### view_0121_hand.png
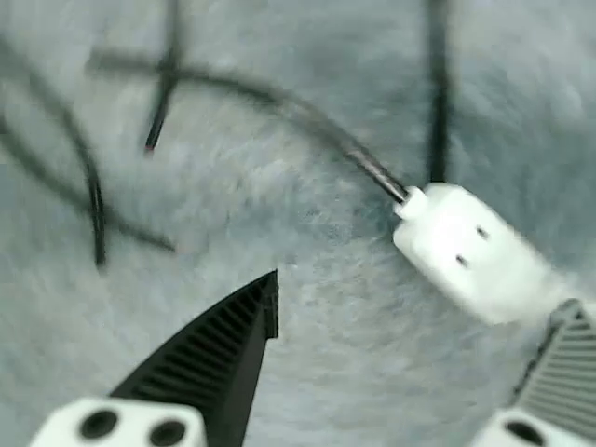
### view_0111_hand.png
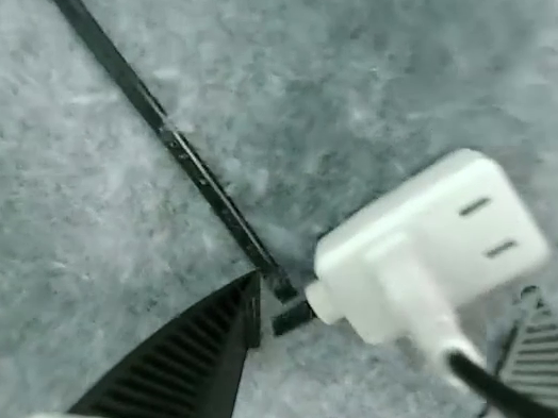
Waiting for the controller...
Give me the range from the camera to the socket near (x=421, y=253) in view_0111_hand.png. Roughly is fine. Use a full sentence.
The estimated depth of the socket near (x=421, y=253) in view_0111_hand.png from the camera is 11 centimetres.
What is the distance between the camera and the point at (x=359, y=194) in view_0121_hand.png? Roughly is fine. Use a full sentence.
The point at (x=359, y=194) in view_0121_hand.png lies at roughly 16 centimetres from the camera.
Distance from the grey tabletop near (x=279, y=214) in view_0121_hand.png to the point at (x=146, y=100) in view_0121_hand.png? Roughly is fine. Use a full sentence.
The distance from the point at (x=146, y=100) in view_0121_hand.png to the grey tabletop near (x=279, y=214) in view_0121_hand.png is 6 centimetres.
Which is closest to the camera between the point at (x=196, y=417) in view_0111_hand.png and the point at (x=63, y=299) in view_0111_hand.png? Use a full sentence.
Of the point at (x=63, y=299) in view_0111_hand.png and the point at (x=196, y=417) in view_0111_hand.png, the one nearer the lens is the point at (x=196, y=417) in view_0111_hand.png.
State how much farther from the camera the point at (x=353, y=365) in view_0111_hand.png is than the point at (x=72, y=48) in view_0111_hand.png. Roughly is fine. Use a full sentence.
From the viewpoint, the point at (x=353, y=365) in view_0111_hand.png is farther than the point at (x=72, y=48) in view_0111_hand.png by approximately 3 centimetres.
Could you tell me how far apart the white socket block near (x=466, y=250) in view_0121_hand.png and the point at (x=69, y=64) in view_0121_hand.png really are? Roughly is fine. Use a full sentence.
Going straight from the white socket block near (x=466, y=250) in view_0121_hand.png to the point at (x=69, y=64) in view_0121_hand.png covers 15 centimetres.
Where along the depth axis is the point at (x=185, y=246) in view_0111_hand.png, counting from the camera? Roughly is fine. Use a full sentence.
Relative to the camera, the point at (x=185, y=246) in view_0111_hand.png sits at a depth of 13 centimetres.
